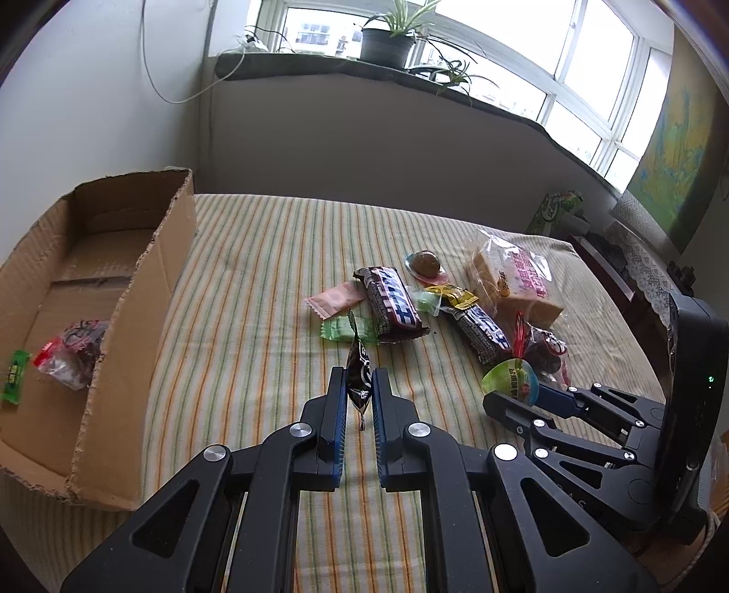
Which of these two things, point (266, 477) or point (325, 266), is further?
point (325, 266)

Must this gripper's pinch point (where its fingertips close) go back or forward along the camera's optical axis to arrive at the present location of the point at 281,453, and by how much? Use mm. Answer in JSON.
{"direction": "back", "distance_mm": 62}

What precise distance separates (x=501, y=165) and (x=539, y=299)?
2.167 feet

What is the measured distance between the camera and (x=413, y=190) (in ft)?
2.41

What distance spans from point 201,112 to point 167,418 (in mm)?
710

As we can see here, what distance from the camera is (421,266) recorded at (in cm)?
25.4

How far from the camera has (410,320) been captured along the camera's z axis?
0.629ft

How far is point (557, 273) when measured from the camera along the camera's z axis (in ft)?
1.12

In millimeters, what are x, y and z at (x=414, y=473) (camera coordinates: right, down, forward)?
(15, 47, 66)

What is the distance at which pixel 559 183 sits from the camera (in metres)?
0.73

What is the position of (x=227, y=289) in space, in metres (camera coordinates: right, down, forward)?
(-0.101, -0.010, 0.197)

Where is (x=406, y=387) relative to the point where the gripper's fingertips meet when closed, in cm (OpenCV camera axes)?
(3.1, 2.0, 4.4)

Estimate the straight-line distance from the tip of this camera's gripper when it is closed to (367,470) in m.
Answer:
0.06

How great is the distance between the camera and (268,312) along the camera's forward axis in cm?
19.1

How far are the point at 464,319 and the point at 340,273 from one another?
0.11m

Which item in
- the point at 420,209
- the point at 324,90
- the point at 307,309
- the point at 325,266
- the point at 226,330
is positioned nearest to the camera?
the point at 226,330

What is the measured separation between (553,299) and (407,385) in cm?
18.9

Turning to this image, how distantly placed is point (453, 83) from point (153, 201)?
0.66 m

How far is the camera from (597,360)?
0.24 metres

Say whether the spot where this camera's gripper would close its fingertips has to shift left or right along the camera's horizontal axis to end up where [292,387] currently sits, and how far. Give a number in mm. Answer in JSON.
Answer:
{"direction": "left", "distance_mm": 40}

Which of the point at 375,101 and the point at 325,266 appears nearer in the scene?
the point at 325,266

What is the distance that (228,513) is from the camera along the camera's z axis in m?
0.05

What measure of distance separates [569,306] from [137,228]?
0.51 m

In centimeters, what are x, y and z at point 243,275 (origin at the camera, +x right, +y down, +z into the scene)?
(-9.3, -2.3, 21.0)

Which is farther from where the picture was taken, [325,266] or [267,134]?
[267,134]

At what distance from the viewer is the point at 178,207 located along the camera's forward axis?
164 mm

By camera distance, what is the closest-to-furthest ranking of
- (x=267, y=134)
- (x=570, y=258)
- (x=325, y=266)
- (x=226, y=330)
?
1. (x=226, y=330)
2. (x=325, y=266)
3. (x=570, y=258)
4. (x=267, y=134)
